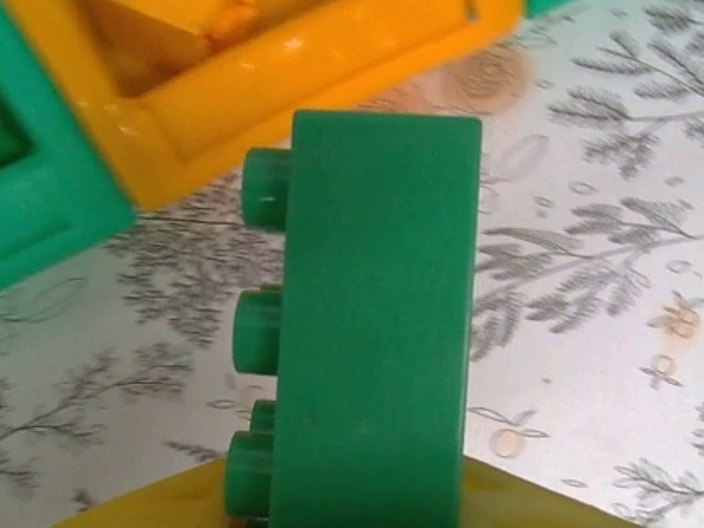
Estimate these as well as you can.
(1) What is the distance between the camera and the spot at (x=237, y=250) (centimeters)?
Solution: 19.9 cm
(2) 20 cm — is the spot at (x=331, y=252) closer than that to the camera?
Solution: Yes
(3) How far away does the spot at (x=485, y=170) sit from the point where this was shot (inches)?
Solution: 8.2 in
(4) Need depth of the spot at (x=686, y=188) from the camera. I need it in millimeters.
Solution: 208 mm
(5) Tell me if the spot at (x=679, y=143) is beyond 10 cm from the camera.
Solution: Yes
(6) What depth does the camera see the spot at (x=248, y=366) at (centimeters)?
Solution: 7.3 cm
